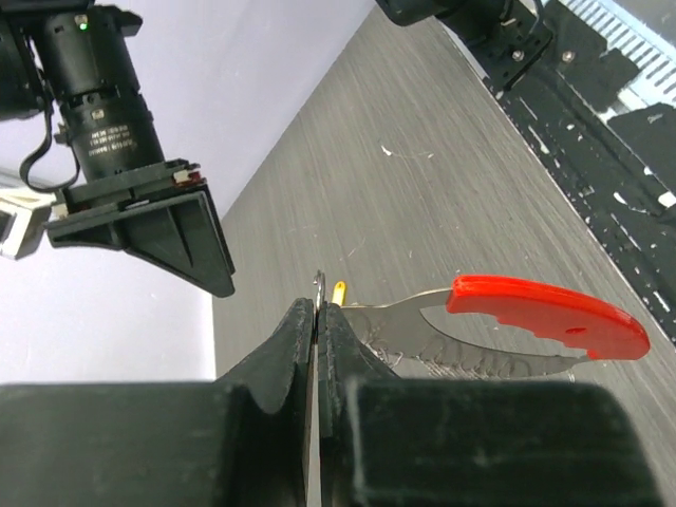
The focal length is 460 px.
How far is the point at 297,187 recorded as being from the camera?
0.823 m

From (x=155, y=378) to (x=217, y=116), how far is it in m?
0.522

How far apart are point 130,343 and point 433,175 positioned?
66.0 centimetres

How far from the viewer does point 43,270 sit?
0.843 meters

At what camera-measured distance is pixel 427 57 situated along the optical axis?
0.620 metres

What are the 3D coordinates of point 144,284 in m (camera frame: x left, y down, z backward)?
(0.417, 0.067, -0.962)

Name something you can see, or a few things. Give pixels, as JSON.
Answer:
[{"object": "red crescent strip", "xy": [550, 315]}]

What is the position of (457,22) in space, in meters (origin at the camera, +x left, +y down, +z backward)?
(-0.134, -0.258, -0.513)

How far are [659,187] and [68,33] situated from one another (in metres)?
0.433

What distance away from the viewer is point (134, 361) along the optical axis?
2.784 feet

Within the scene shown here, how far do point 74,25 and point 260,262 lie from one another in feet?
1.982

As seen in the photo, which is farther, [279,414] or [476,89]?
[476,89]

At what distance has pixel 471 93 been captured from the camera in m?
0.538

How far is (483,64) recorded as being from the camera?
523mm

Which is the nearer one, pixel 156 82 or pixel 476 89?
pixel 476 89

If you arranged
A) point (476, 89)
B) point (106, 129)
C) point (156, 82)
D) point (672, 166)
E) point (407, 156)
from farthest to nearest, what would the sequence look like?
point (156, 82)
point (407, 156)
point (476, 89)
point (672, 166)
point (106, 129)

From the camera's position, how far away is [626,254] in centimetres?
36.4

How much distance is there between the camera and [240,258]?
3.085 ft
